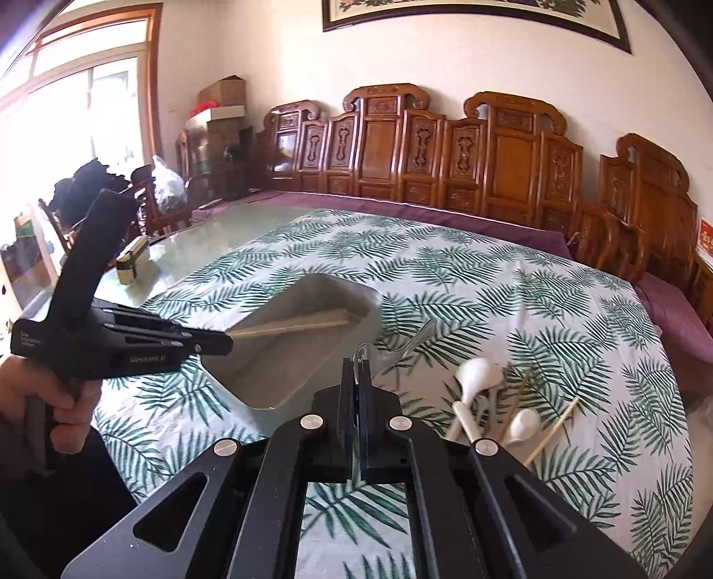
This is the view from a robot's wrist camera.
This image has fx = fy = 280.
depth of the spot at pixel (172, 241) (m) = 0.716
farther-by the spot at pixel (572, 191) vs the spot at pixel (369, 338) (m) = 0.557
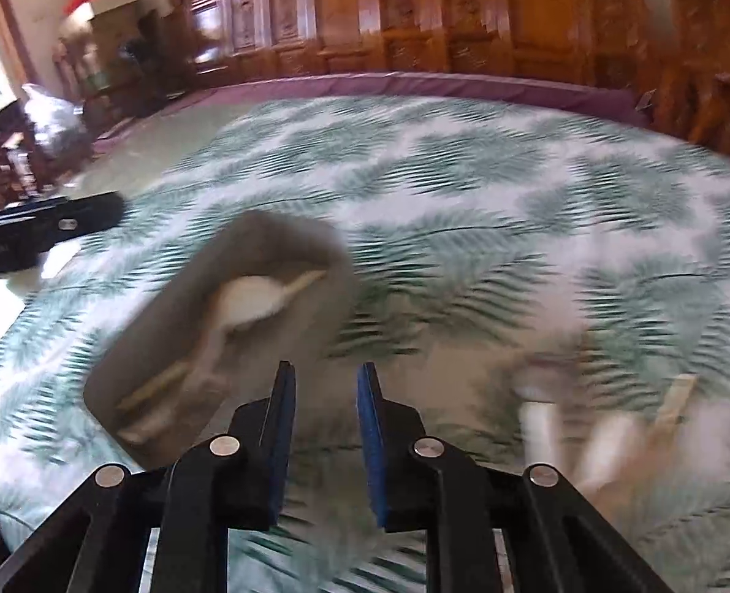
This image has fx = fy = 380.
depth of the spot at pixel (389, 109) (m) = 0.559
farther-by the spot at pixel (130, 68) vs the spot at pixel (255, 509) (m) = 1.253
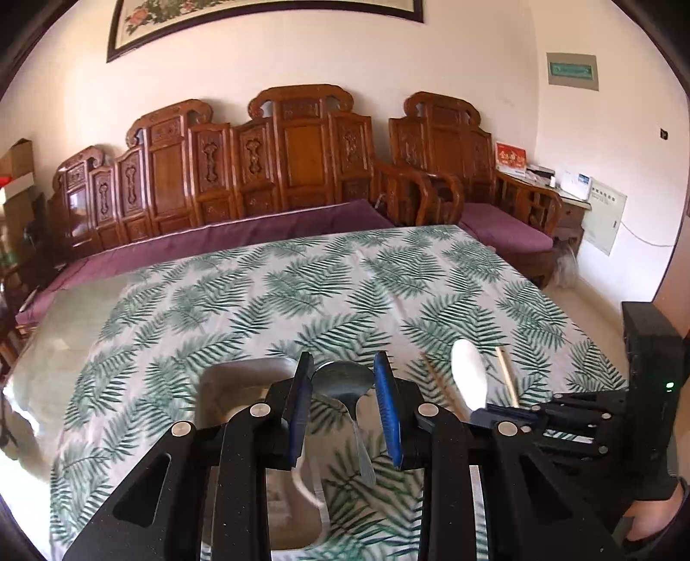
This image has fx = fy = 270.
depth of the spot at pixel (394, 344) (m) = 0.373
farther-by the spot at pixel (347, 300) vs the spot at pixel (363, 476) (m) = 0.238
